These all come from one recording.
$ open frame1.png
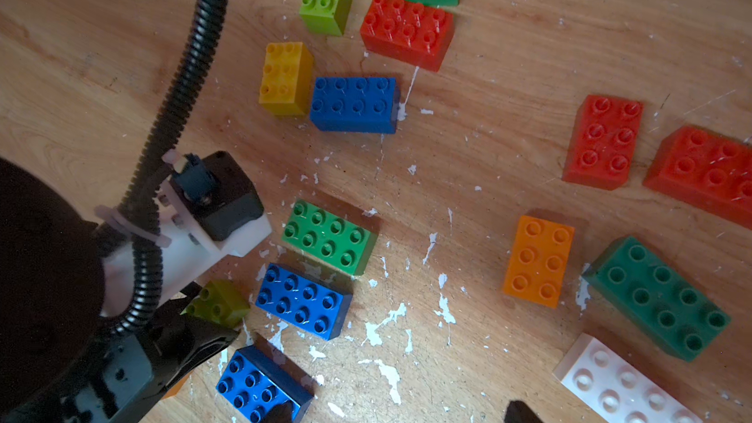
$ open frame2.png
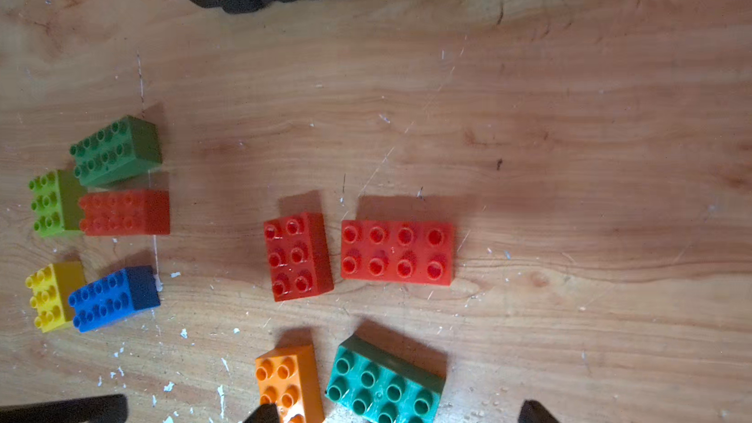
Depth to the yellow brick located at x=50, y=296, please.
10.1 inches
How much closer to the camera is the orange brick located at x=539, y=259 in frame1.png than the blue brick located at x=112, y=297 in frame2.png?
1.9 inches
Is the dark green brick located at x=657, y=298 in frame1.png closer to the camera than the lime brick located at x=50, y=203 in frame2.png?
yes
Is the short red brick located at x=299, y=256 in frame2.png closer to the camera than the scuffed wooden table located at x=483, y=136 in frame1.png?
yes
